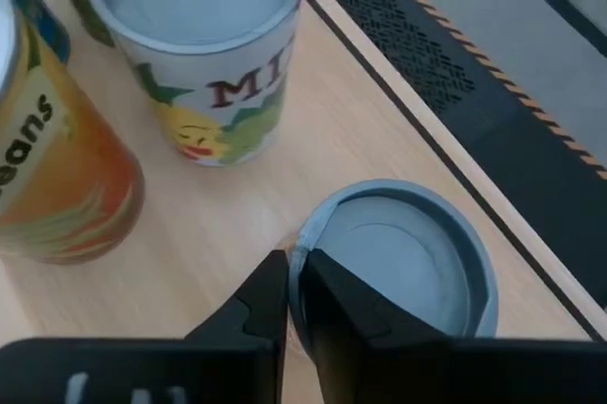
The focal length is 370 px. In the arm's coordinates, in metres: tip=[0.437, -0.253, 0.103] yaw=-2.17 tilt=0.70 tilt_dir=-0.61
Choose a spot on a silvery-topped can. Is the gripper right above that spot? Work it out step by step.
Silvery-topped can: at (207, 46)
Where the gripper would land: (281, 294)
Gap right in the picture ≈ -0.026 m
Gap up in the picture ≈ 0.054 m
Picture right, in the arm's axes = (cos(yaw), sin(yaw)) = (cos(-2.17), sin(-2.17)) = (-0.564, -0.826)
Picture up, in the arm's axes = (-sin(yaw), cos(yaw)) = (0.826, -0.564)
Move = gap right · picture right + gap up · picture up = -0.026 · (-0.564, -0.826) + 0.054 · (0.826, -0.564) = (0.059, -0.009) m
New position = tip + move = (0.437, -0.253) + (0.059, -0.009) = (0.496, -0.262) m
Distance to move = √(0.059² + (-0.009)²) = 0.060 m
Lined up (within 0.02 m)? 0.060 ≥ 0.02, so no
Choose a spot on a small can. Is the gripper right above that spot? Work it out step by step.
Small can: at (20, 181)
Where the gripper would land: (281, 294)
Gap right in the picture ≈ -0.071 m
Gap up in the picture ≈ 0.017 m
Picture right, in the arm's axes = (cos(yaw), sin(yaw)) = (cos(-2.17), sin(-2.17)) = (-0.564, -0.826)
Picture up, in the arm's axes = (-sin(yaw), cos(yaw)) = (0.826, -0.564)
Move = gap right · picture right + gap up · picture up = -0.071 · (-0.564, -0.826) + 0.017 · (0.826, -0.564) = (0.054, 0.049) m
New position = tip + move = (0.437, -0.253) + (0.054, 0.049) = (0.491, -0.204) m
Distance to move = √(0.054² + 0.049²) = 0.073 m
Lined up (within 0.02 m)? 0.073 ≥ 0.02, so no
